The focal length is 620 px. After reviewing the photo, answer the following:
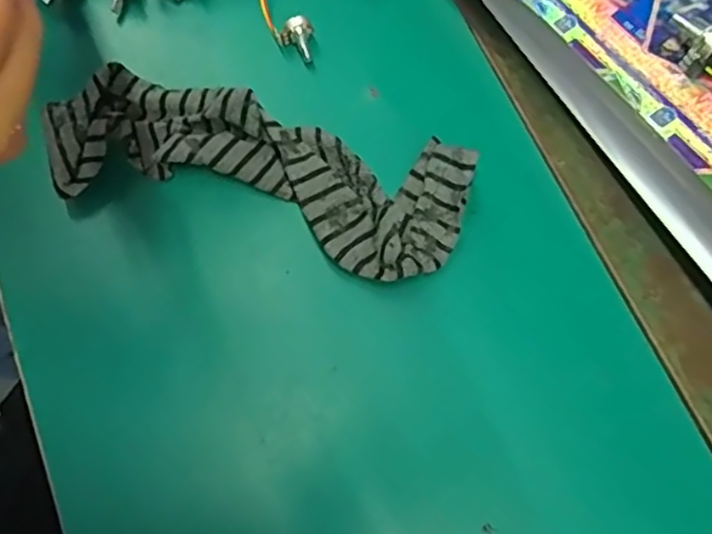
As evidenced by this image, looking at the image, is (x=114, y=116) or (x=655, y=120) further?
(x=114, y=116)

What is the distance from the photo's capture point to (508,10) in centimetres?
34.8

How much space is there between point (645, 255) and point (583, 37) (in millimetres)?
116

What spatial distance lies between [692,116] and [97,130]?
0.29m

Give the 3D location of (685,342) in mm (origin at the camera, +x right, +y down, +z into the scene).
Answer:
(165, 38, 322)

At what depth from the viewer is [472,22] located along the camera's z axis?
1.250ft

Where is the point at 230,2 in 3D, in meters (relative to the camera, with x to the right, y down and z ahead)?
(-0.079, -0.166, 0.387)

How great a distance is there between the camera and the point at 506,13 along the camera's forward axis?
349mm

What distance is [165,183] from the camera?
1.126 feet

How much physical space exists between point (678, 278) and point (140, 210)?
293mm

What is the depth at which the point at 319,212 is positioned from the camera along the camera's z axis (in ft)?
1.05

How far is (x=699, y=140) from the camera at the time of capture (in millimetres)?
284

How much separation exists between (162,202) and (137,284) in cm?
5.4

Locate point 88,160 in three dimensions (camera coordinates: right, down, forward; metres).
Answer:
(-0.142, -0.057, 0.323)

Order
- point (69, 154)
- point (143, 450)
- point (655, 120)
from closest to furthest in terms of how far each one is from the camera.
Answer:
point (655, 120) → point (69, 154) → point (143, 450)

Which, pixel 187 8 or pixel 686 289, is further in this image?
pixel 187 8

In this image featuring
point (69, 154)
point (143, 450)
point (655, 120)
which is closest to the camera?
point (655, 120)

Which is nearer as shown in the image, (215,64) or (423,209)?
(423,209)

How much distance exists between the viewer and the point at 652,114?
0.956 feet

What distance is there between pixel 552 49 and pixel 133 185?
237 millimetres

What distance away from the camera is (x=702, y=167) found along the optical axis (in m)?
0.28

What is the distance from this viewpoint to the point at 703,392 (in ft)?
1.04

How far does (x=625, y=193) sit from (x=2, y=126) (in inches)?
12.05
